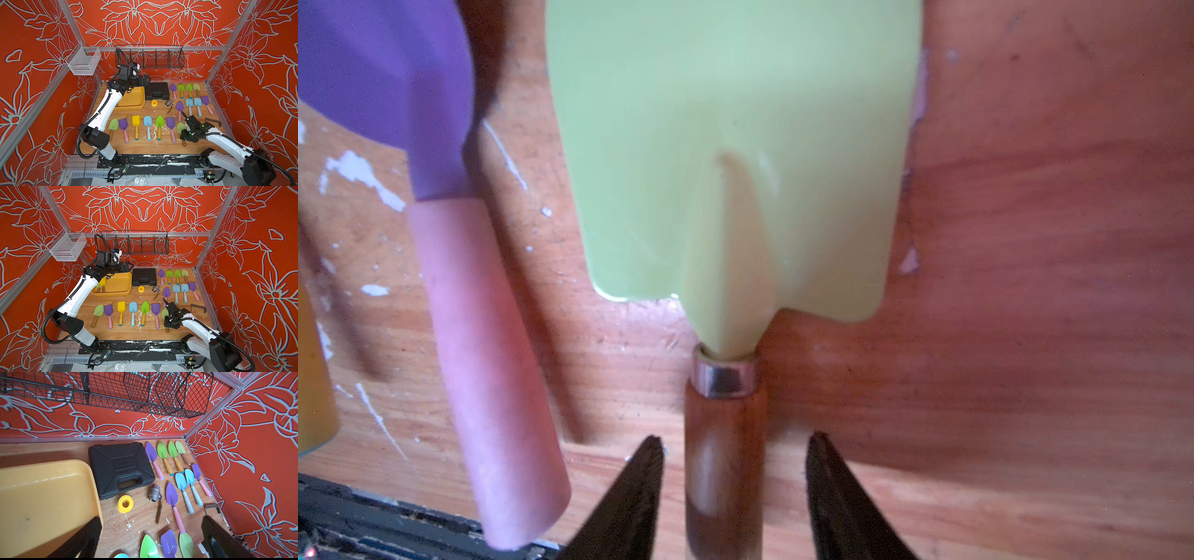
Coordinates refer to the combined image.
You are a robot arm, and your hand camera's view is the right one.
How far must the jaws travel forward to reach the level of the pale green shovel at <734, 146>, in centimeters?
1.4 cm
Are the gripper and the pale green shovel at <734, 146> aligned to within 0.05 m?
no
